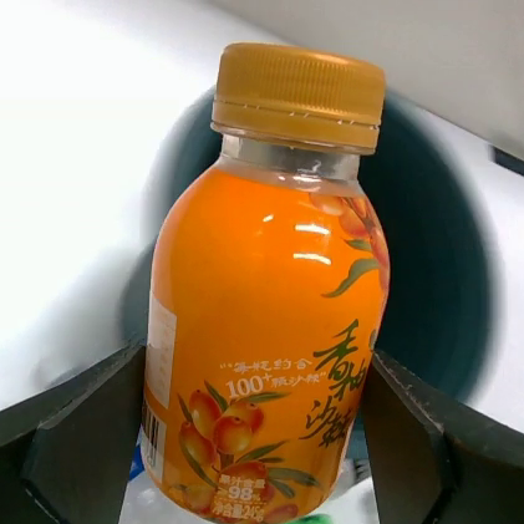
[request] How much do the fingers need to go left or right to get in line with the bottle near (271, 264) in mm?
[reply] right 6
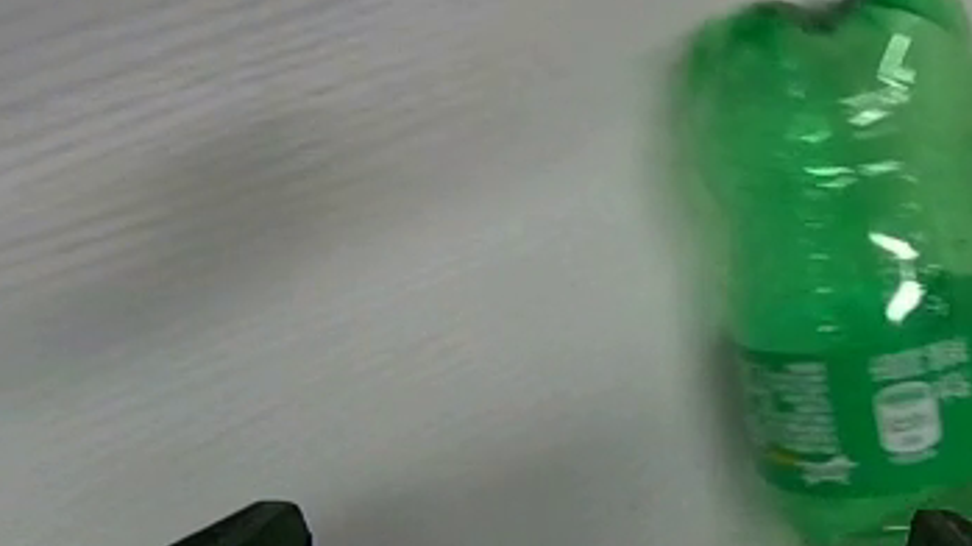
[request] How much do the fingers need to go left or right to get in line with the bottle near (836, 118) in mm?
[reply] right 42
